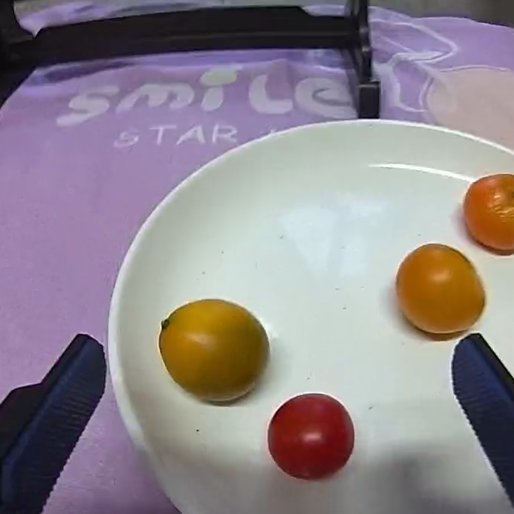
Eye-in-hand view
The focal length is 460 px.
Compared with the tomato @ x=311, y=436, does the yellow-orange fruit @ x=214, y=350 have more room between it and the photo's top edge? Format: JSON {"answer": "no"}
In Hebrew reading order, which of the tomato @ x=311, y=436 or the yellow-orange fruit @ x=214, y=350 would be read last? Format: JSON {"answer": "the yellow-orange fruit"}
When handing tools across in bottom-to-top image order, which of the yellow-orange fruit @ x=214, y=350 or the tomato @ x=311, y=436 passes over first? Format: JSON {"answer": "the tomato"}
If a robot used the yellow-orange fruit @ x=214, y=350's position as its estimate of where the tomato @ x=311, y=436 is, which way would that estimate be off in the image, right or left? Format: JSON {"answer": "left"}
